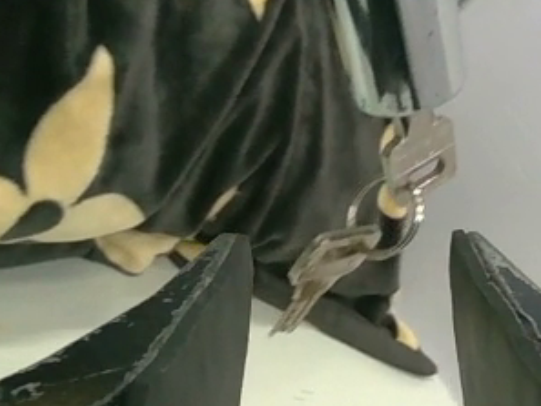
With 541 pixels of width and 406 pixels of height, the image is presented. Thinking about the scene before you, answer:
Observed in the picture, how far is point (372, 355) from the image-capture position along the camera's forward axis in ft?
2.46

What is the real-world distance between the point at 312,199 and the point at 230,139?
10.1cm

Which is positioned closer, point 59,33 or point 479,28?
point 59,33

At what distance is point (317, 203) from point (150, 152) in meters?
0.18

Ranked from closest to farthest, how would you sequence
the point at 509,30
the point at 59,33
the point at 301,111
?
the point at 59,33 → the point at 301,111 → the point at 509,30

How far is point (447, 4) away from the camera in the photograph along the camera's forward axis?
0.14 m

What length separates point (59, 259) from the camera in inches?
21.27

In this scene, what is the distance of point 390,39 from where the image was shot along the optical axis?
13.8 centimetres

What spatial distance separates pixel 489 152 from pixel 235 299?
0.78 metres

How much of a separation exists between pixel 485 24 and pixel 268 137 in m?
0.46

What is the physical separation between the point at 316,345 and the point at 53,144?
356 millimetres

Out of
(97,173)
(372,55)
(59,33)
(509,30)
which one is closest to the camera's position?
(372,55)

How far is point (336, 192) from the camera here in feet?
2.00

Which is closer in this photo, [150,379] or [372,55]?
[150,379]

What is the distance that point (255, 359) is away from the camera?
2.017ft

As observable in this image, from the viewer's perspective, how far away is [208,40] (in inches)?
19.14

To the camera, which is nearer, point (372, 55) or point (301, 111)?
point (372, 55)

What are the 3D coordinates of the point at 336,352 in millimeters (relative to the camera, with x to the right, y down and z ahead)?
(60, 132, 707)

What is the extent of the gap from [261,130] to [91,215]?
142mm

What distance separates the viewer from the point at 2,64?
0.39 m

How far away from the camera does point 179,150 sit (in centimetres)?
47.9

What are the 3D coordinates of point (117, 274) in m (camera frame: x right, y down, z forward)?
(-0.106, 0.049, 0.575)

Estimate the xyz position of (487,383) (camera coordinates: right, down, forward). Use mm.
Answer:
(27, 22, 97)
